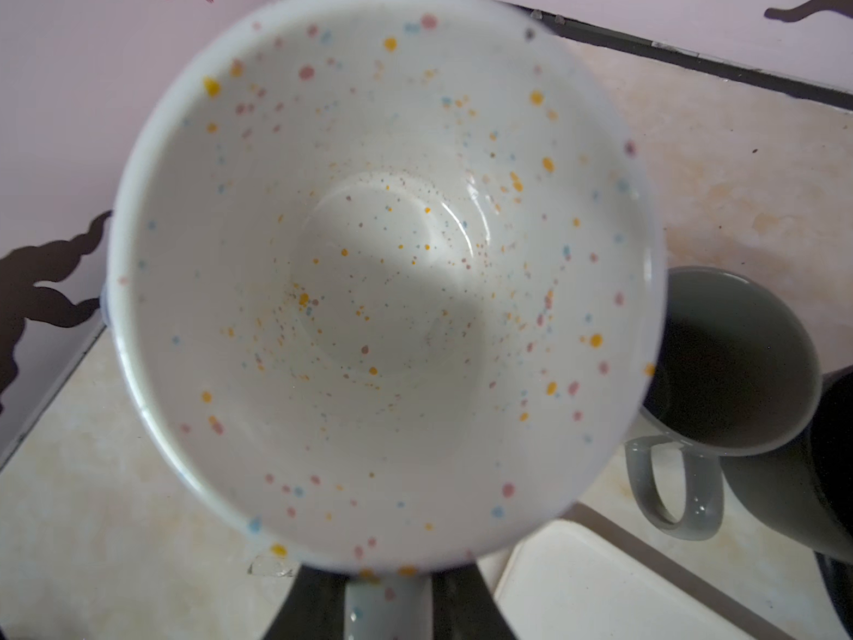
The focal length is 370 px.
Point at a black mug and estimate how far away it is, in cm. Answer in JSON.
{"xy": [810, 505], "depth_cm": 15.9}
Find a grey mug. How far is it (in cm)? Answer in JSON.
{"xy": [756, 348], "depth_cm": 18.1}
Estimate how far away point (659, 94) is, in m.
0.333
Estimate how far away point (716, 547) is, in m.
0.231
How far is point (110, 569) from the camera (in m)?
0.303
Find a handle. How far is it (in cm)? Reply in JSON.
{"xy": [698, 525], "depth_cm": 16.7}
